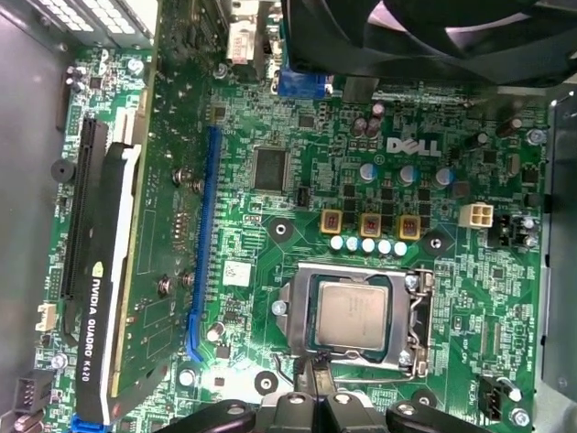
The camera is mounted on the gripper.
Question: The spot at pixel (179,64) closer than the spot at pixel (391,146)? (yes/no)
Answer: yes

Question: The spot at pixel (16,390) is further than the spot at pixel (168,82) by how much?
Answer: approximately 1.8 inches

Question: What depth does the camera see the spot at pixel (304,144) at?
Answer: approximately 7.2 inches

